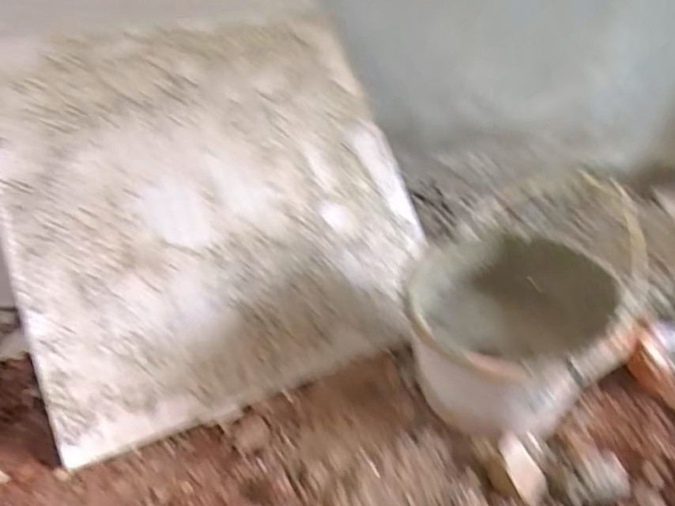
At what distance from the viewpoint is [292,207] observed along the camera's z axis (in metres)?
0.891

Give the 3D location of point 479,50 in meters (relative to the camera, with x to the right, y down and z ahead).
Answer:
(0.264, -0.376, 1.050)

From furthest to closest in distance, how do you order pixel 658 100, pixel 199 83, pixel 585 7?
pixel 658 100, pixel 585 7, pixel 199 83

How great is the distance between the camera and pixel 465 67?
3.522ft

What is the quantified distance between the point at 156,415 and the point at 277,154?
1.425ft

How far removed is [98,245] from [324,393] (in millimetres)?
373

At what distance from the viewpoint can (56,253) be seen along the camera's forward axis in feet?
2.466

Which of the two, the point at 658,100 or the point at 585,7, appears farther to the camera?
the point at 658,100

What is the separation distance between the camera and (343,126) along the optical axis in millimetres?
973

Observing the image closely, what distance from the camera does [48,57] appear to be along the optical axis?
839 millimetres

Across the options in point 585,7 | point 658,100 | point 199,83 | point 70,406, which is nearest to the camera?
point 70,406

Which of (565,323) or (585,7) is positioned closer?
(565,323)

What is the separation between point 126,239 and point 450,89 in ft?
2.240

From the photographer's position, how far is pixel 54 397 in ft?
2.326

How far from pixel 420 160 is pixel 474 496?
74.5 centimetres

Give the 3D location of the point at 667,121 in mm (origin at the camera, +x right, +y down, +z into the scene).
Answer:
(683, -272, 1168)

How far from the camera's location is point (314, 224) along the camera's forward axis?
900 mm

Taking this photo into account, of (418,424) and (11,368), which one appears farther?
(11,368)

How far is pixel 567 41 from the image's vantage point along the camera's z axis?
1.045 m

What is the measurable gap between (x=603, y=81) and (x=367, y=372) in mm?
753

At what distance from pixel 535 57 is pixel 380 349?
2.084 ft

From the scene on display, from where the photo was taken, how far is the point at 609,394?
2.706 ft

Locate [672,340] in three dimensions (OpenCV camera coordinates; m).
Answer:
(0.527, 0.137, 0.888)
